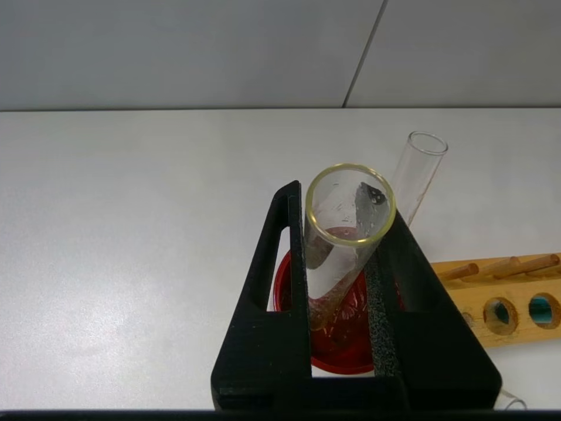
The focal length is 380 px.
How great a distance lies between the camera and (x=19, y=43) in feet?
0.88

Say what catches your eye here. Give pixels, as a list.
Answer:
- red cup (336, 339)

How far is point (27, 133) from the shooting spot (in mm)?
327

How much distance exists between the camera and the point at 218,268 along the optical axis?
0.30 m

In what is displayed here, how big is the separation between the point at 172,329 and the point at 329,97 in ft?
0.78

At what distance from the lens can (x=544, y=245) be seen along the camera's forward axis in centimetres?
32.8

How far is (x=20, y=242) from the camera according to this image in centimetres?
29.7

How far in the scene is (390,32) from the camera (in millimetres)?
274

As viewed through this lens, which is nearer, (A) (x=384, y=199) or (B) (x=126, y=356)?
(A) (x=384, y=199)

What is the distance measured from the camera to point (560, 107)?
385 mm

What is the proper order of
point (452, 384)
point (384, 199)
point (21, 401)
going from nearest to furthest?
point (452, 384)
point (384, 199)
point (21, 401)

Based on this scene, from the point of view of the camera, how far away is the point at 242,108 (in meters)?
0.35

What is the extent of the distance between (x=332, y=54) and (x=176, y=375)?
0.27 m

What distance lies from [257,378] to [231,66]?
0.904 feet

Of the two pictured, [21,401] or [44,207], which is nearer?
[21,401]

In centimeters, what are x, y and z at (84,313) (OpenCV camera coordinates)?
(-14.3, 7.6, 28.2)

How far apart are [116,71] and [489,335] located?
0.32m

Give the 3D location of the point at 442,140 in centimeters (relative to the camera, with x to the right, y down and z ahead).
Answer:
(15.6, -6.7, 35.5)
